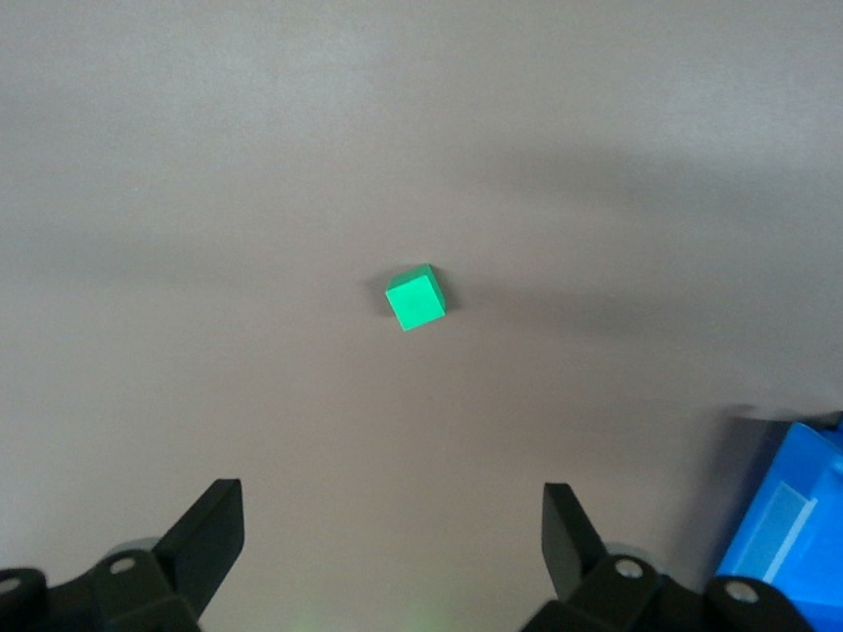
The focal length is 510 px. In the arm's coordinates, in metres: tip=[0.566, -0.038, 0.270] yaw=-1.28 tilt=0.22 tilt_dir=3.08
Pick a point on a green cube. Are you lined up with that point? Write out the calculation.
Green cube: pixel (416, 298)
Where the gripper would land: (434, 316)
Error right in the picture: about -0.013 m
Error up in the picture: about 0.013 m
Picture right, in the arm's axes = (cos(yaw), sin(yaw)) = (cos(-1.28), sin(-1.28)) = (0.287, -0.958)
Picture up, in the arm's axes = (-sin(yaw), cos(yaw)) = (0.958, 0.287)
Move = error right * picture right + error up * picture up = -0.013 * (0.287, -0.958) + 0.013 * (0.958, 0.287) = (0.009, 0.016) m
New position = tip + move = (0.566, -0.038) + (0.009, 0.016) = (0.575, -0.022) m
Length of the move = sqrt(0.009^2 + 0.016^2) = 0.018 m
Lined up (within 0.02 m)? 0.018 < 0.02, so yes
